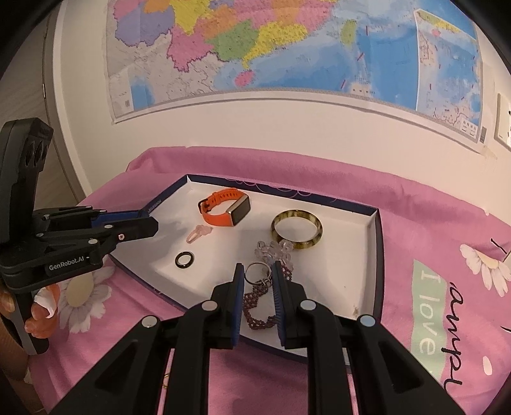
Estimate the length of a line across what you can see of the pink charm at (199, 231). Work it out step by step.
Physical size: about 3.2 cm
Endpoints: (186, 238), (209, 226)
Apparent size = sqrt((209 - 186)^2 + (238 - 226)^2) = 26 px
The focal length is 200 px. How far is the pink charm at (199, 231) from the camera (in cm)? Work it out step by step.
Distance = focal length * physical size / apparent size = 200 * 3.2 / 26 = 24.6 cm
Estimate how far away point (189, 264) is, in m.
0.203
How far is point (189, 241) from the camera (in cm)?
22.8
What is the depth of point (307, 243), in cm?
20.8
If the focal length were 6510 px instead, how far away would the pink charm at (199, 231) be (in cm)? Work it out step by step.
Distance = focal length * physical size / apparent size = 6510 * 3.2 / 26 = 801.2 cm
